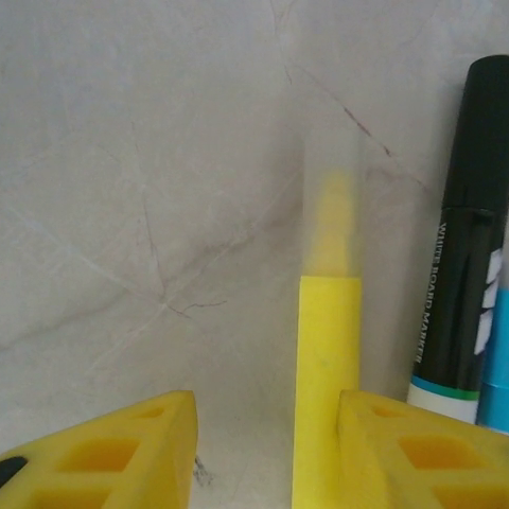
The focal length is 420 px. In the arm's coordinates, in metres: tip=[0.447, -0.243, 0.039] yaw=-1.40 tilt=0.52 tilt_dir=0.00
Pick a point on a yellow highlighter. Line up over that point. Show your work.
Yellow highlighter: at (328, 350)
Going straight down, the gripper lands at: (261, 394)
Gap right in the image ≈ 0.015 m
Gap up in the image ≈ 0.014 m
Image right, in the arm's axes = (cos(yaw), sin(yaw)) = (cos(-1.40), sin(-1.40)) = (0.170, -0.985)
Image up, in the arm's axes = (-sin(yaw), cos(yaw)) = (0.985, 0.170)
Move = gap right · image right + gap up · image up = 0.015 · (0.170, -0.985) + 0.014 · (0.985, 0.170) = (0.016, -0.012) m
New position = tip + move = (0.447, -0.243) + (0.016, -0.012) = (0.463, -0.255) m
Distance to move = √(0.016² + (-0.012)²) = 0.02000 m
Already lined up (within 0.02 m)? 0.02000 ≥ 0.02, so no
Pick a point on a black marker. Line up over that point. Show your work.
Black marker: at (467, 255)
Going straight down, the gripper lands at: (261, 394)
Gap right in the image ≈ 0.048 m
Gap up in the image ≈ 0.035 m
Image right, in the arm's axes = (cos(yaw), sin(yaw)) = (cos(-1.40), sin(-1.40)) = (0.170, -0.985)
Image up, in the arm's axes = (-sin(yaw), cos(yaw)) = (0.985, 0.170)
Move = gap right · image right + gap up · image up = 0.048 · (0.170, -0.985) + 0.035 · (0.985, 0.170) = (0.043, -0.041) m
New position = tip + move = (0.447, -0.243) + (0.043, -0.041) = (0.490, -0.284) m
Distance to move = √(0.043² + (-0.041)²) = 0.059 m
Already lined up (within 0.02 m)? 0.059 ≥ 0.02, so no
